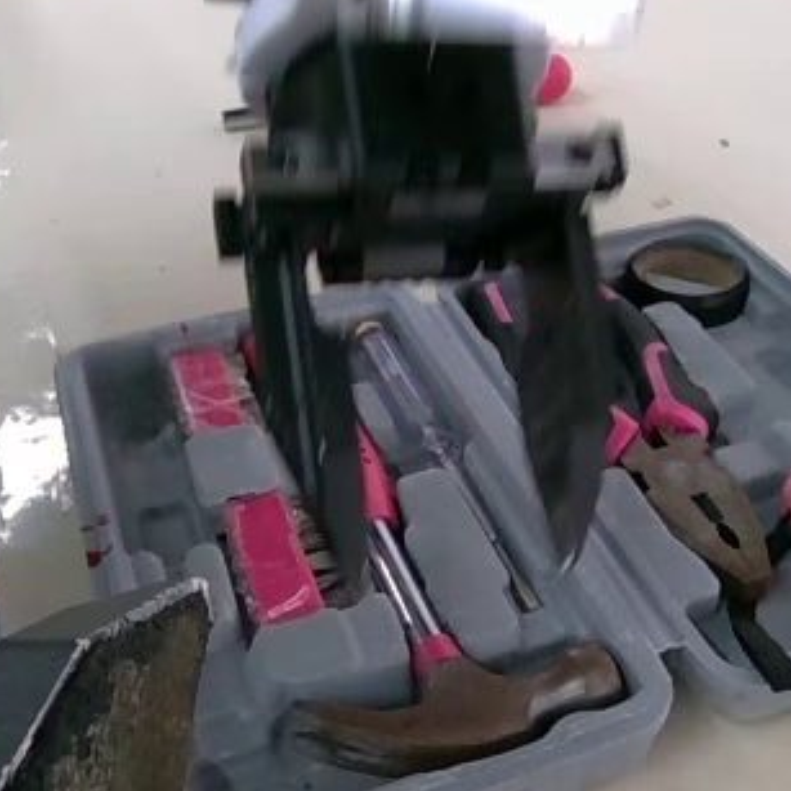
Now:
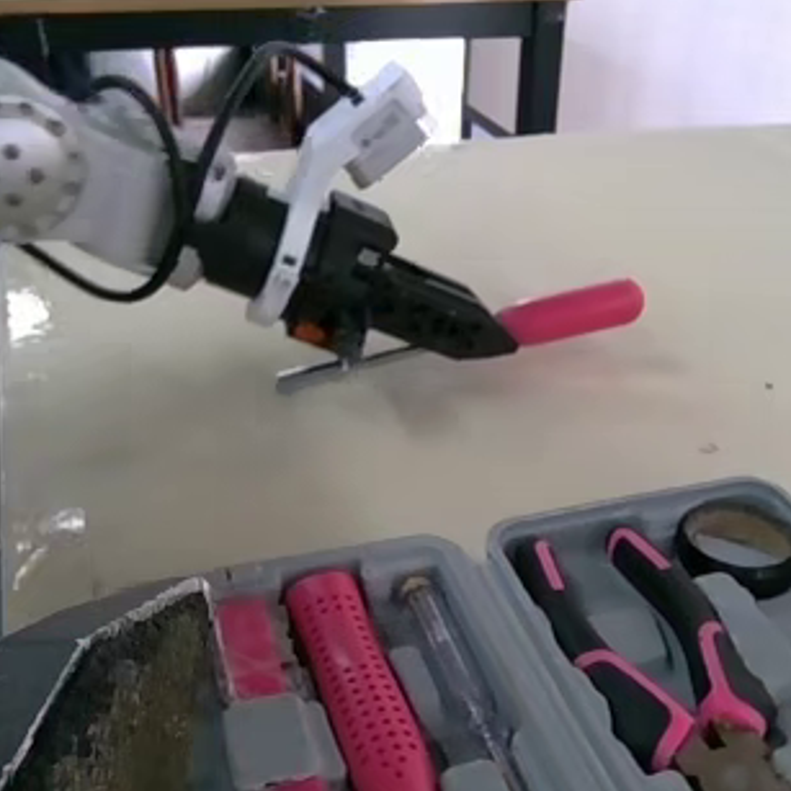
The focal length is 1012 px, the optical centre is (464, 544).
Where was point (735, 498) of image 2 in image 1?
[684, 237]
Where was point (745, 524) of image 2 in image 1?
[695, 263]
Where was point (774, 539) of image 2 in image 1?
[722, 273]
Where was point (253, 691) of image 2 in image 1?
[213, 424]
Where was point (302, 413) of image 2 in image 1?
hidden
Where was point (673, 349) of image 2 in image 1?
[629, 113]
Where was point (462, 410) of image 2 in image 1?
hidden
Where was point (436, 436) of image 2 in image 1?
hidden
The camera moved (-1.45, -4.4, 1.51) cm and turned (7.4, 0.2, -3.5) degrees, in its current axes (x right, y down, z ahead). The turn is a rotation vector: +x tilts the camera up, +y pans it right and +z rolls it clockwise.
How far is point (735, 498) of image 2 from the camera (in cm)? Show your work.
In image 1: (684, 237)
Lens distortion: small
Corrected for the turn = (684, 237) rotated by (-7.4, -0.2, 3.5) degrees = (688, 388)
Disparity in y = 388 − 498 = -110 px
Pixels from centre = 388 − 544 = -156 px
Depth = (focal length × move down − pixels from centre × move ahead) ÷ disparity = (1012 × (-4.4) − (-156) × 1.51) ÷ (-110) = (-4452.8 − (-235.56)) ÷ (-110) = -4217.24 ÷ (-110) = 38.3 cm
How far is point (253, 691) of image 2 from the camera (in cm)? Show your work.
In image 1: (213, 424)
Lens distortion: small
Corrected for the turn = (213, 424) rotated by (-7.4, -0.2, 3.5) degrees = (215, 540)
Disparity in y = 540 − 691 = -151 px
Pixels from centre = 540 − 544 = -4 px
Depth = (focal length × move down − pixels from centre × move ahead) ÷ disparity = (1012 × (-4.4) − (-4) × 1.51) ÷ (-151) = (-4452.8 − (-6.04)) ÷ (-151) = -4446.76 ÷ (-151) = 29.4 cm
